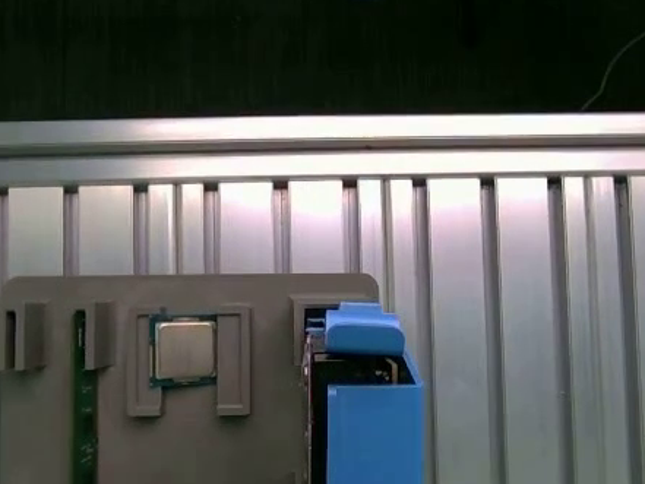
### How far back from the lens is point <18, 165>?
It's roughly 32.4cm from the lens.

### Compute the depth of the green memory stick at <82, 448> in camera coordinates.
28.5cm from the camera.

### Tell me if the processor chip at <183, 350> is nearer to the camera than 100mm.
No

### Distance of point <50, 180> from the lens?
32.4cm, roughly.

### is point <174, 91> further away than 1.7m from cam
No

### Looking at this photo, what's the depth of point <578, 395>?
It's roughly 32.6cm from the lens.

